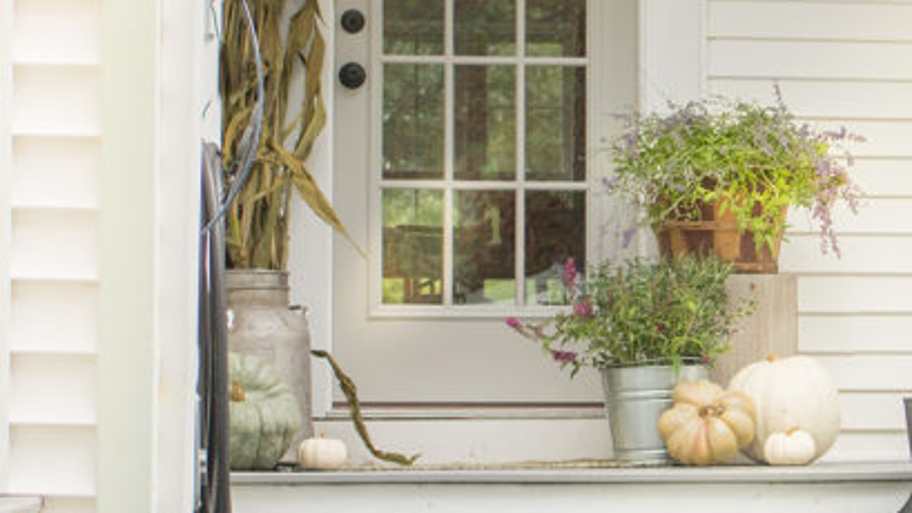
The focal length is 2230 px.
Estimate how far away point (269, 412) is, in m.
4.766
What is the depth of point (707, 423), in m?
4.945
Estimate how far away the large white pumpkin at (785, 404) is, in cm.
512.5
